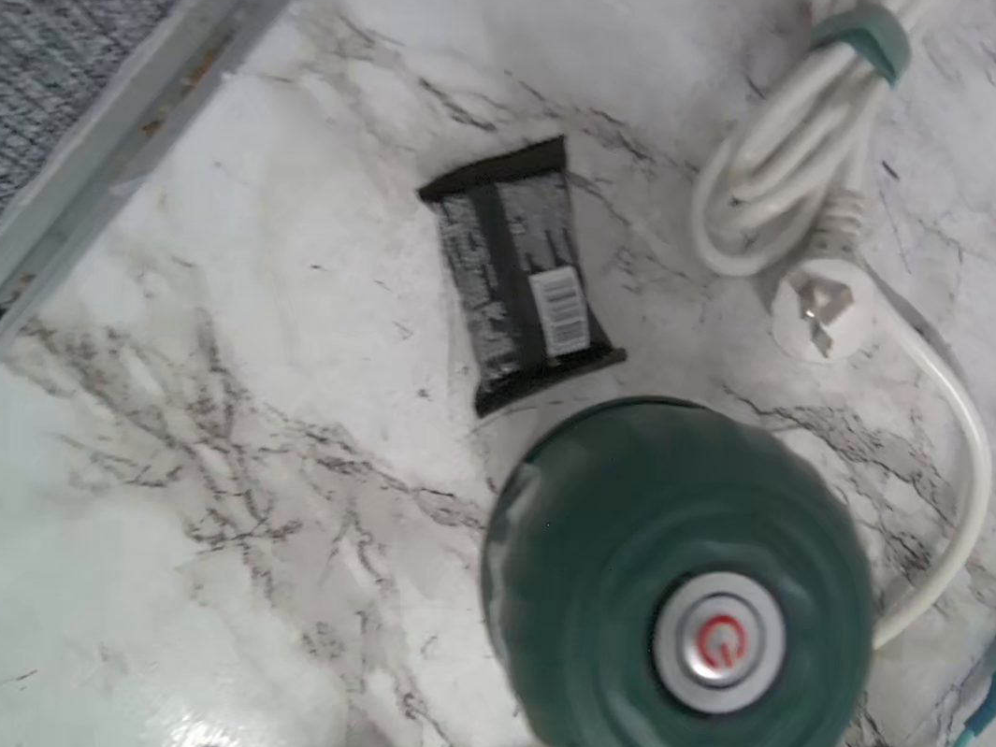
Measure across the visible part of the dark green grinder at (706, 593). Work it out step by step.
Actual size ≈ 7.4 cm
Edge pixels: (510, 680), (853, 528)
Size in pixels = sqrt((853 - 510)^2 + (680 - 528)^2) = 375 px
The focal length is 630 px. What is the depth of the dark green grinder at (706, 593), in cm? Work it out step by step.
Distance from the camera = focal length * actual size / size in pixels = 630 * 7.4 / 375 = 12.4 cm
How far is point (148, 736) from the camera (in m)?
0.214
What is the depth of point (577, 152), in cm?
22.1
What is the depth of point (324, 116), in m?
0.211
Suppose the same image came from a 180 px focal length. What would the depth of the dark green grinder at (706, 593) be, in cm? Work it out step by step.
Distance from the camera = focal length * actual size / size in pixels = 180 * 7.4 / 375 = 3.6 cm
